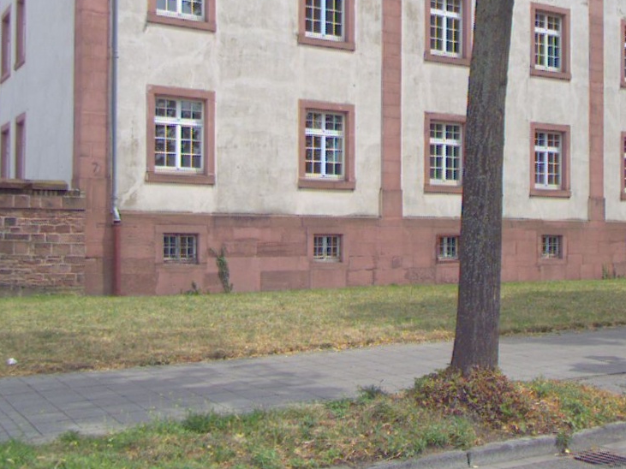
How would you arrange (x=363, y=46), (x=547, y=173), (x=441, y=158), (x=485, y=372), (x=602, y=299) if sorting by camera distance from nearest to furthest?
1. (x=485, y=372)
2. (x=602, y=299)
3. (x=363, y=46)
4. (x=441, y=158)
5. (x=547, y=173)

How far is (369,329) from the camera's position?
1082 cm

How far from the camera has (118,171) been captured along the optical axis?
704 inches

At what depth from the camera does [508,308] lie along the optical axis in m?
13.3

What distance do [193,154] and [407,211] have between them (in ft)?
18.4

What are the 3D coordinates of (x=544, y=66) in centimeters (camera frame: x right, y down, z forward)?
(665, -467, 2413)

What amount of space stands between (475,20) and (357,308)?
21.9ft

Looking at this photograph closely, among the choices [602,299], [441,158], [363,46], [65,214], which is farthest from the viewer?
[441,158]

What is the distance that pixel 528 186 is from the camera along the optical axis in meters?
23.8

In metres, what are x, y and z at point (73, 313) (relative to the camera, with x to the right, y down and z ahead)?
(-3.26, 1.03, 11.47)

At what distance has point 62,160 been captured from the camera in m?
18.3

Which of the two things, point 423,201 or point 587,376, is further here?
point 423,201

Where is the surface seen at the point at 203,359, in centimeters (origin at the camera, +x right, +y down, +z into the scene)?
(-115, 125, 884)

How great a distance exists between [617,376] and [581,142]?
1796 cm

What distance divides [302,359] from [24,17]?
16461 millimetres

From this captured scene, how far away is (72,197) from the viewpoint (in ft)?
56.1

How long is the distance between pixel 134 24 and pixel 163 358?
35.9ft

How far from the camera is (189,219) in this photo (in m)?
18.6

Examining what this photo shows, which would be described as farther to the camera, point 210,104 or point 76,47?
point 210,104

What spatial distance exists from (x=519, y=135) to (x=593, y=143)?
9.70 ft

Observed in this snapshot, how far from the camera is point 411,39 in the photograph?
71.5 feet

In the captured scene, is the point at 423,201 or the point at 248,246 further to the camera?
the point at 423,201

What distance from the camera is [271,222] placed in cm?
1971
